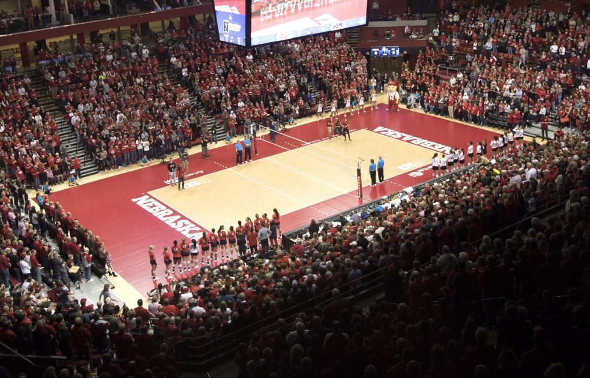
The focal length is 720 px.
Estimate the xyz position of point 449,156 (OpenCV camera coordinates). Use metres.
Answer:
(6.84, -1.43, 31.89)

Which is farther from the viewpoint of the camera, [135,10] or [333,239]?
[135,10]

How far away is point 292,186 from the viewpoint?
1262 inches

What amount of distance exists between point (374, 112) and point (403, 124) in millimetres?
2967

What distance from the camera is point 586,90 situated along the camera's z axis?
117ft

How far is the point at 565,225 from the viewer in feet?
45.8

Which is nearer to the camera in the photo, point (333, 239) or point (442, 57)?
point (333, 239)

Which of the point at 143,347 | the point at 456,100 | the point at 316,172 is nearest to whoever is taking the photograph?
the point at 143,347

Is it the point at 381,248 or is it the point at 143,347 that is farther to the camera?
the point at 381,248

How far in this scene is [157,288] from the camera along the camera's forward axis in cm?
2289

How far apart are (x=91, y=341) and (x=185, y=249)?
997cm

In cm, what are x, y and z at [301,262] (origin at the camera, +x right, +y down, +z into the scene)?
(15, 188, 1834)

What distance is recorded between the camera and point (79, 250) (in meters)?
24.6

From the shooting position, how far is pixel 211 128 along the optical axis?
3872 centimetres

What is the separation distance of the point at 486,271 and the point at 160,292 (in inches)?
454

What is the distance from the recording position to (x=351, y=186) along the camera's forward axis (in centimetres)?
3169

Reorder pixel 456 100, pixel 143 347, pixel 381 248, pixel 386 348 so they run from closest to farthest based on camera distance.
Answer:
1. pixel 386 348
2. pixel 143 347
3. pixel 381 248
4. pixel 456 100

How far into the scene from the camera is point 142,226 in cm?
2908

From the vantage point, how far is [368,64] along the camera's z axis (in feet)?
157

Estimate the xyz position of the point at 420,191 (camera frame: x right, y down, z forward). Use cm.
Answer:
(468, 11, 2680)

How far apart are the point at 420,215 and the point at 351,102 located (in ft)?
72.5

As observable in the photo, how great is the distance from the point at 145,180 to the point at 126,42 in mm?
11456

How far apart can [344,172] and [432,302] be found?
69.1 ft
